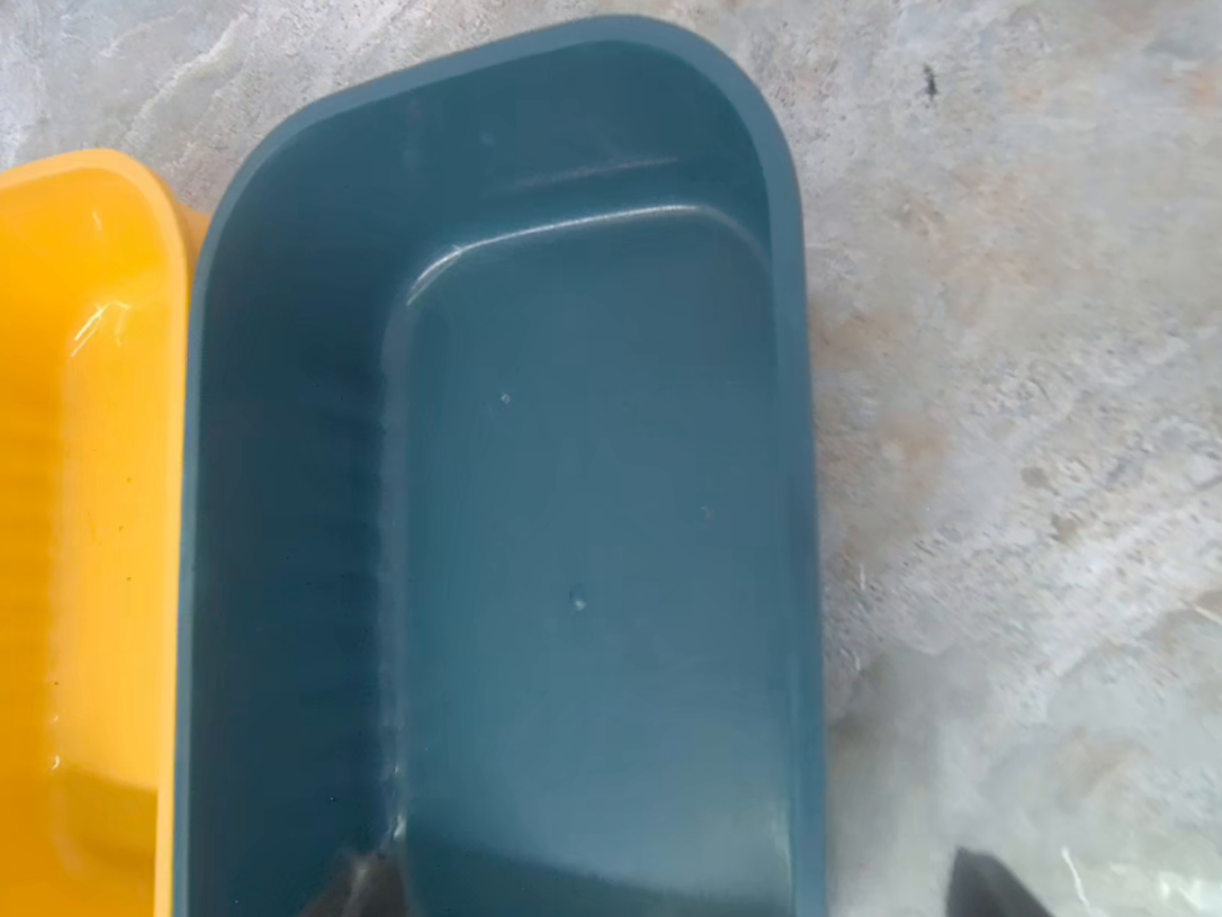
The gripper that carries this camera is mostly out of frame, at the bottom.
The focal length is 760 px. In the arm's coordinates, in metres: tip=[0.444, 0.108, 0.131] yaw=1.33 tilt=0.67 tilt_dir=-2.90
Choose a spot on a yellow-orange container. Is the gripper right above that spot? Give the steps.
Yellow-orange container: at (0, 794)
Spot straight below the gripper: (821, 715)
Gap right in the image ~ -0.308 m
Gap up in the image ~ -0.043 m
Image right, in the arm's axes = (cos(yaw), sin(yaw)) = (cos(1.33), sin(1.33)) = (0.238, 0.971)
Image up, in the arm's axes = (-sin(yaw), cos(yaw)) = (-0.971, 0.238)
Move = gap right * image right + gap up * image up = -0.308 * (0.238, 0.971) + (-0.043) * (-0.971, 0.238) = (-0.032, -0.309) m
Target = tip + move = (0.444, 0.108) + (-0.032, -0.309) = (0.412, -0.201) m
Length of the move = sqrt((-0.032)**2 + (-0.309)**2) = 0.311 m
Lined up (within 0.02 m)? 0.311 >= 0.02, so no
